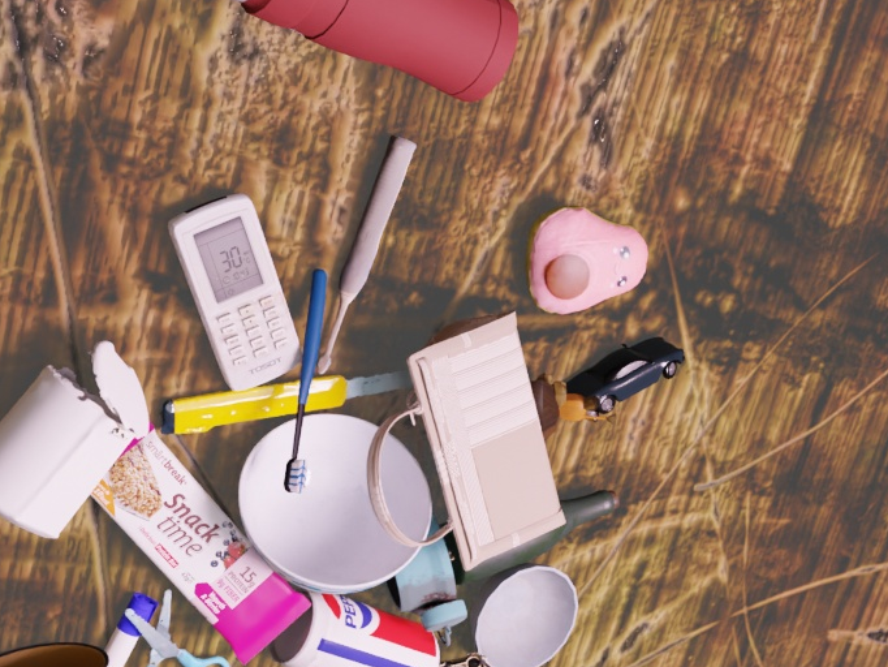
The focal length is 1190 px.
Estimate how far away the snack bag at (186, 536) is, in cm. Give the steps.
Edges: (118, 458), (279, 634)
Actual size across the line of sight ≈ 17.7 cm
Apparent size = √((279 − 118)² + (634 − 458)²) = 239 px
Distance = focal length × actual size ÷ apparent size = 1190 × 17.7 ÷ 239 = 88.1 cm
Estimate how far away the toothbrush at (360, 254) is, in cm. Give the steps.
Edges: (405, 138), (319, 373)
Actual size across the line of sight ≈ 18.7 cm
Apparent size = √((405 − 319)² + (373 − 138)²) = 250 px
Distance = focal length × actual size ÷ apparent size = 1190 × 18.7 ÷ 250 = 89.0 cm
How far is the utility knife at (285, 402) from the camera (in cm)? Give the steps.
Edges: (161, 420), (408, 380)
Actual size across the line of sight ≈ 19.1 cm
Apparent size = √((408 − 161)² + (420 − 380)²) = 250 px
Distance = focal length × actual size ÷ apparent size = 1190 × 19.1 ÷ 250 = 90.9 cm
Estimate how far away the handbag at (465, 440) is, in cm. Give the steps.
Edges: (472, 319), (472, 571)
Actual size across the line of sight ≈ 18.8 cm
Apparent size = 571 − 319 = 252 px
Distance = focal length × actual size ÷ apparent size = 1190 × 18.8 ÷ 252 = 88.8 cm
